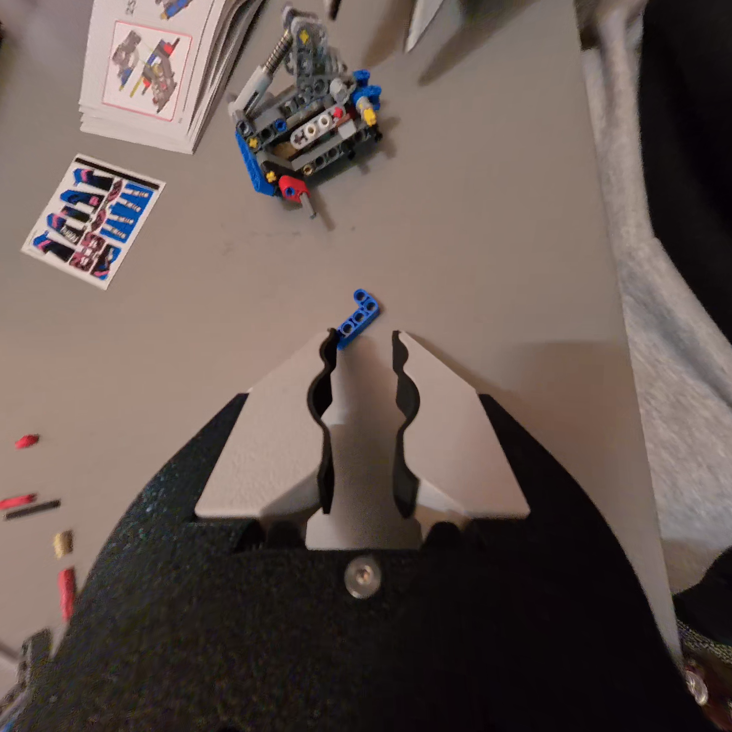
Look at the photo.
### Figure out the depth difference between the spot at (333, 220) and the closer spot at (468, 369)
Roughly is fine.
Approx. 3 cm

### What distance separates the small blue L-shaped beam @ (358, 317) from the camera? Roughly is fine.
Approx. 16 cm

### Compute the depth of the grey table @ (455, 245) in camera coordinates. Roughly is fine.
Approx. 16 cm

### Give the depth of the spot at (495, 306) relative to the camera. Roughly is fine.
Approx. 15 cm

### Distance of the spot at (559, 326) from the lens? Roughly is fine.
Approx. 14 cm

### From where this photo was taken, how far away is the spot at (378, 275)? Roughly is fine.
Approx. 17 cm

